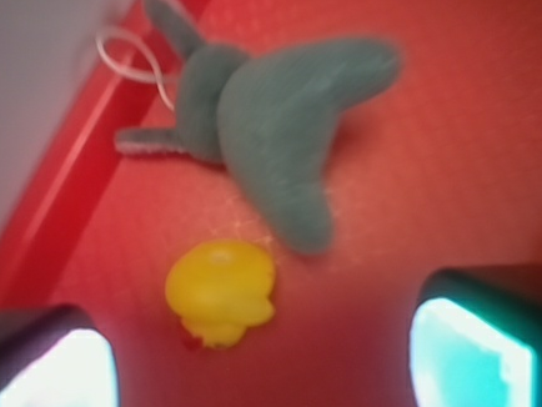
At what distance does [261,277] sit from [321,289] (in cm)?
2.7

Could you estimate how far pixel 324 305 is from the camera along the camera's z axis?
140mm

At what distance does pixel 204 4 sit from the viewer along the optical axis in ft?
0.509

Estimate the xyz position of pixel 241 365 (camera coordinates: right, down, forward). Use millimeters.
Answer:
(-10, 54, 138)

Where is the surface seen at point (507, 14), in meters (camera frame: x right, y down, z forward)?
(0.093, -0.074, 0.154)

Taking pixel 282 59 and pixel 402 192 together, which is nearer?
pixel 282 59

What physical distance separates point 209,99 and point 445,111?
88 millimetres

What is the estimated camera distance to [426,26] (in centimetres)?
15.4

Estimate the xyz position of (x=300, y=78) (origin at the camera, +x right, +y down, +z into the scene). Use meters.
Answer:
(0.007, -0.031, 0.101)

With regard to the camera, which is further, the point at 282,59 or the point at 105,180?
the point at 105,180

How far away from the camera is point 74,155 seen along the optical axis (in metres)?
0.139

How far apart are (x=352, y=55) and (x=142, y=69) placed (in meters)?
0.082

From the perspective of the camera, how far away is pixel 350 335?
0.454 feet

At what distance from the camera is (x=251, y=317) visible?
0.122m

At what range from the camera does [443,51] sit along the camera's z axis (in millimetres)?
152

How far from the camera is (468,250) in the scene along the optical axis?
141 millimetres

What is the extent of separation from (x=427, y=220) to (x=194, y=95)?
0.089 meters

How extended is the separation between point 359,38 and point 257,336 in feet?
0.320

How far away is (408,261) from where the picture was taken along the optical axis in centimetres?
14.1

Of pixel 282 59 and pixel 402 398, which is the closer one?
pixel 282 59

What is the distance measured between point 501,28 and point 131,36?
14.1cm
